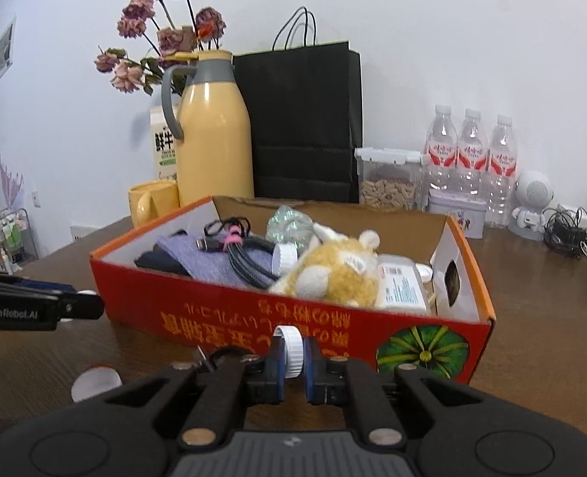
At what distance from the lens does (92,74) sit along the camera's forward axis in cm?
85.6

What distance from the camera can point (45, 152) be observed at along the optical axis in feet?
3.606

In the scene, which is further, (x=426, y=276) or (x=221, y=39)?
(x=221, y=39)

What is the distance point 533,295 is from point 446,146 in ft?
1.082

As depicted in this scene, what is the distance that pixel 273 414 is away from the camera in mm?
182

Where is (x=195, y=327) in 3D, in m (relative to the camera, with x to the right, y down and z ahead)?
(-0.075, 0.067, 0.228)

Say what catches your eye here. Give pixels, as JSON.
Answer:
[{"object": "white bottle cap", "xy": [292, 351]}]

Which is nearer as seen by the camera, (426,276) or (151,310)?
(151,310)

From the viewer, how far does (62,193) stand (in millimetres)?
1130

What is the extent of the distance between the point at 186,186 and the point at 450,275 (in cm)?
43.4

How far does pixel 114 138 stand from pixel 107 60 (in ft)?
1.221

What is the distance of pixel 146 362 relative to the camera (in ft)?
0.737

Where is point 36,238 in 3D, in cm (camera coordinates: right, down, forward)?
(-148.6, -4.4, 139.4)

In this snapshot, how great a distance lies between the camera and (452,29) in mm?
478

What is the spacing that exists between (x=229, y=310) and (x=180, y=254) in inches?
3.54

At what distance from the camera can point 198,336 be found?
232 millimetres

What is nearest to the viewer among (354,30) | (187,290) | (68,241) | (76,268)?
(187,290)

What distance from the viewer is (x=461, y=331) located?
15.9cm
